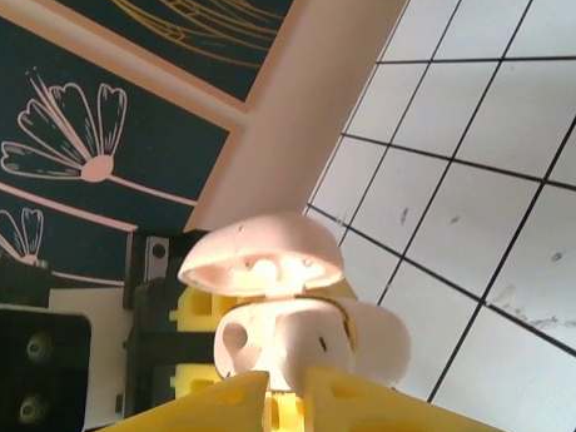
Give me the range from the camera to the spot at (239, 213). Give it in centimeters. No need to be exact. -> Roughly 69 cm.
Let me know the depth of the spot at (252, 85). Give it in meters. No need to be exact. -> Around 0.66 m.
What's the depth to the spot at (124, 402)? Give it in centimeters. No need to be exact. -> Its depth is about 18 cm.
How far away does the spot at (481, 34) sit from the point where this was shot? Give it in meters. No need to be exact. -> About 0.49 m.
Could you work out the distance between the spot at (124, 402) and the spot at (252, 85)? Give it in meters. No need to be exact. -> Straight line: 0.53 m.
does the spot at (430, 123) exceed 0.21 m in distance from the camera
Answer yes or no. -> Yes.
